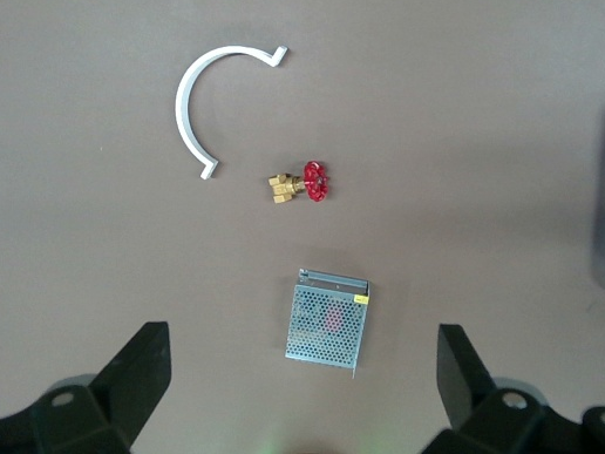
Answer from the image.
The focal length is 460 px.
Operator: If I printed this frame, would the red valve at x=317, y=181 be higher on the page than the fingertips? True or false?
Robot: True.
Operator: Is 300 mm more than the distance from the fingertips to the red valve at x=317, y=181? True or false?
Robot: False.
